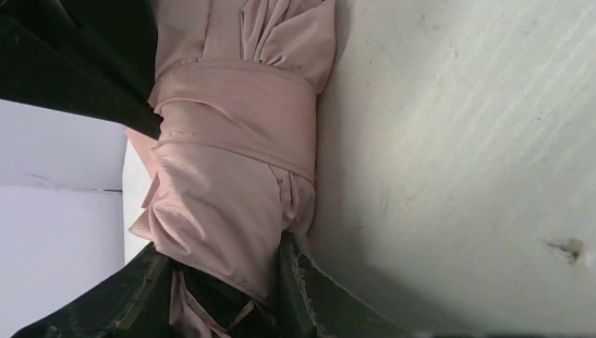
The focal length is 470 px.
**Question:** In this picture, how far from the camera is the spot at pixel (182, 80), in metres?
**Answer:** ~0.135 m.

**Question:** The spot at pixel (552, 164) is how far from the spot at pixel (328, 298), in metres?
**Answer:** ~0.044 m.

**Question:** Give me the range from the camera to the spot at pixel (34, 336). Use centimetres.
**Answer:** ~6.5 cm.

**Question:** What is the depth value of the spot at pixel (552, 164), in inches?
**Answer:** ~3.2 in.

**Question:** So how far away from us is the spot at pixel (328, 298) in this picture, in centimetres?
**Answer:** ~9.0 cm.

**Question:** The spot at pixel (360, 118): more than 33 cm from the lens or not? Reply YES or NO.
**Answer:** NO.

